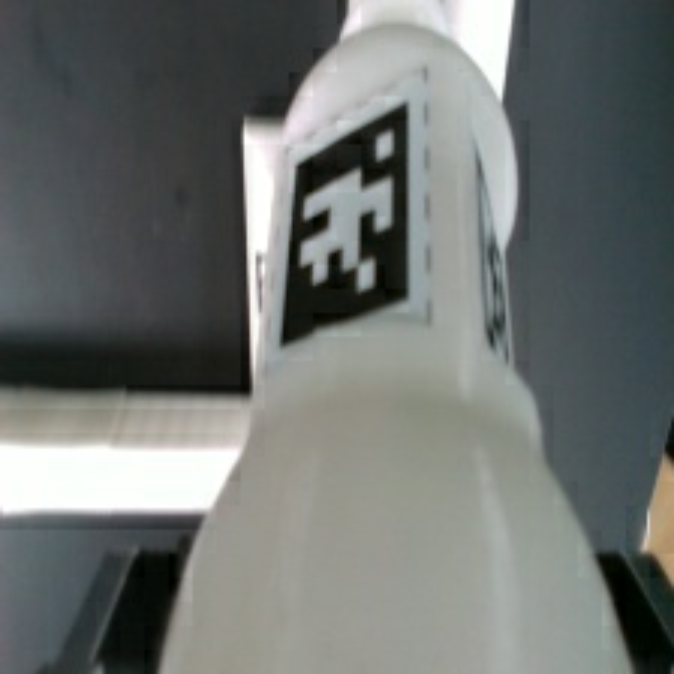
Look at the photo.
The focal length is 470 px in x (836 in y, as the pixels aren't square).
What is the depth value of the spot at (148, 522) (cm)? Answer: 26.9 centimetres.
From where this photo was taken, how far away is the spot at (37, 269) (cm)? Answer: 22.7 centimetres.
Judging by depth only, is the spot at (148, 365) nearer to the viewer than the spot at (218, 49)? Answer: No.
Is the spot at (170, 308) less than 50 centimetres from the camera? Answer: Yes.
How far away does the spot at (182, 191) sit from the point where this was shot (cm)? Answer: 22.5 centimetres.
